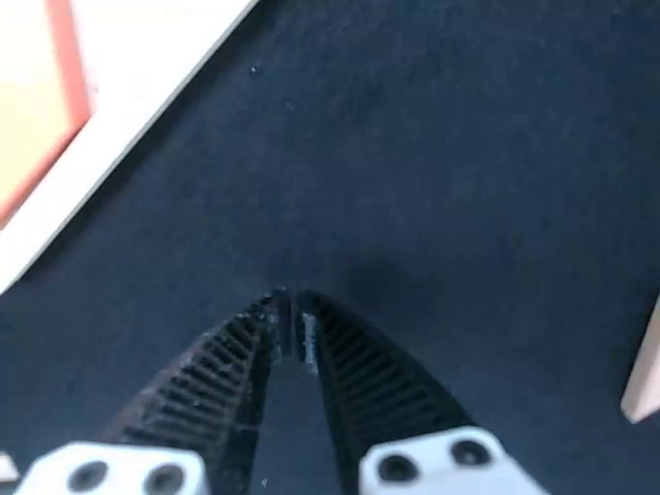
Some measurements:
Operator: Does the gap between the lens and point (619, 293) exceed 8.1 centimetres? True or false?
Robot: True.
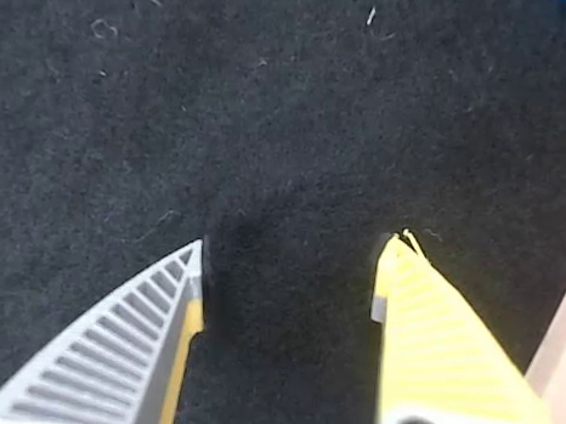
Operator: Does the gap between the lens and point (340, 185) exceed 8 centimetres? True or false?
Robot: True.
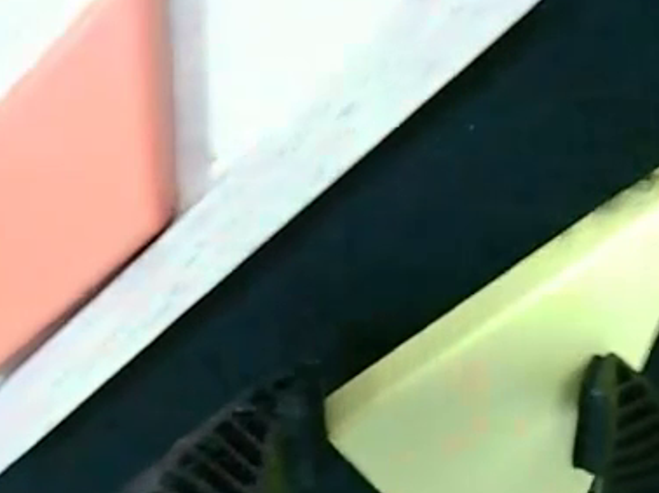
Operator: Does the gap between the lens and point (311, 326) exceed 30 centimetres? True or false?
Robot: False.
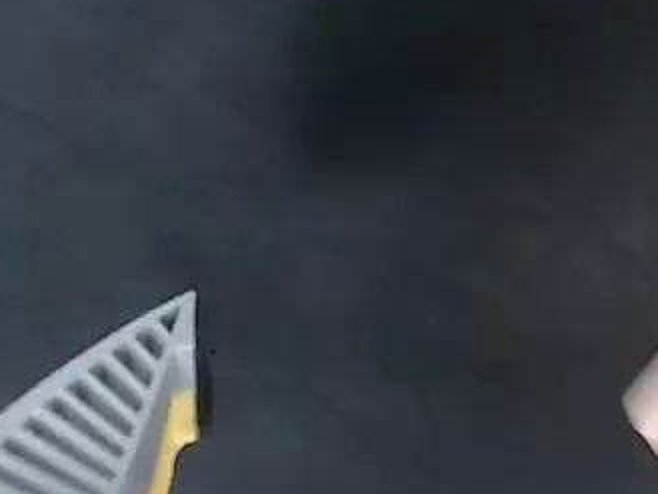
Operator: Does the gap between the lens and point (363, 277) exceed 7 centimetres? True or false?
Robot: True.
